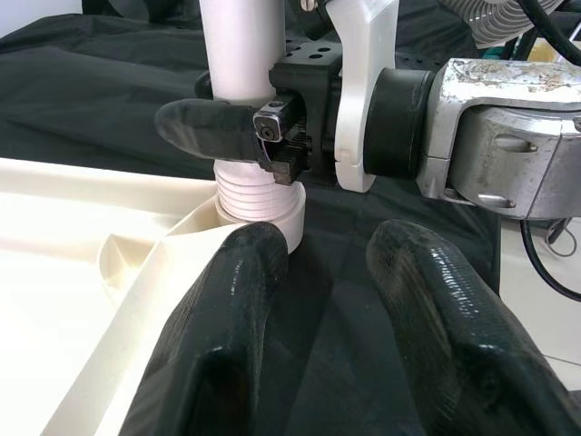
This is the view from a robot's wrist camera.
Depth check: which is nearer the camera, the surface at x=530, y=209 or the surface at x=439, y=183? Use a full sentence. Of the surface at x=439, y=183 and the surface at x=530, y=209, the one nearer the lens is the surface at x=530, y=209.
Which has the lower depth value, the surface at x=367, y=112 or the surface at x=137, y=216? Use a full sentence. The nearer to the camera, of the surface at x=367, y=112 and the surface at x=137, y=216, is the surface at x=367, y=112.
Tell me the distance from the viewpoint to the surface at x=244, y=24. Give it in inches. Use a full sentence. The picture puts the surface at x=244, y=24 at a depth of 5.7 in.
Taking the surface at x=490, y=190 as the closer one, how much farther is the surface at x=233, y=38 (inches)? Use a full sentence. With the surface at x=490, y=190 set to zero depth, the surface at x=233, y=38 sits at 0.8 in.
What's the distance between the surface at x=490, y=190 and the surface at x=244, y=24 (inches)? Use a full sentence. The real-world distance between the surface at x=490, y=190 and the surface at x=244, y=24 is approximately 4.4 in.
